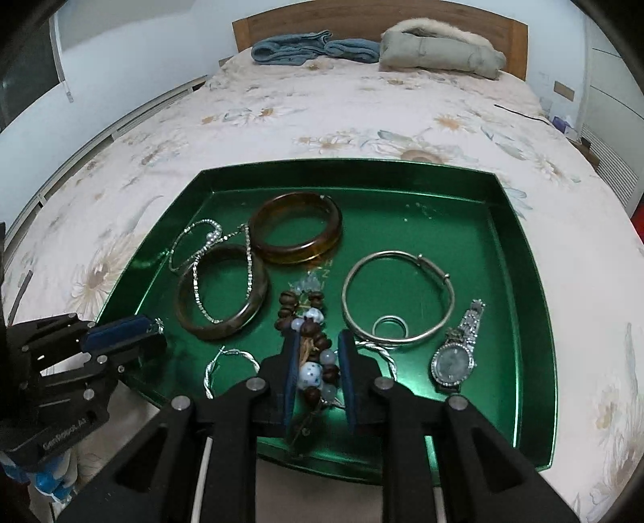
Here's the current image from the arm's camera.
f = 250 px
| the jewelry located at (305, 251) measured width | 6.9cm |
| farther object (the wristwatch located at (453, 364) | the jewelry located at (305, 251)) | the jewelry |
